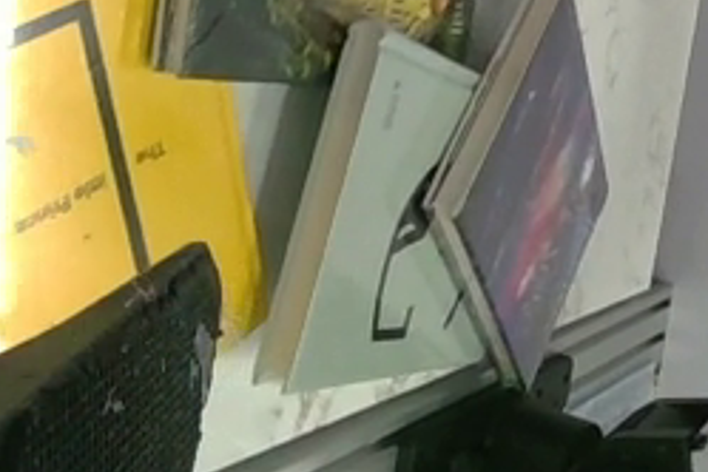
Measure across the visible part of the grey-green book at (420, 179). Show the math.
True span: about 14.8 cm
Edge pixels: (363, 380), (453, 63)
Span in pixels = sqrt((453 - 363)^2 + (380 - 63)^2) = 330 px
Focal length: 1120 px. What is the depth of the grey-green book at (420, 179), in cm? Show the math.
Distance = focal length * true span / span in pixels = 1120 * 14.8 / 330 = 50.2 cm
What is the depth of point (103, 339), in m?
0.105
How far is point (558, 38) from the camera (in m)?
0.575
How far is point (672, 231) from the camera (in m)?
0.946
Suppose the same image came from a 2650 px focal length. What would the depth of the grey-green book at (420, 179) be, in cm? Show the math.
Distance = focal length * true span / span in pixels = 2650 * 14.8 / 330 = 118.8 cm
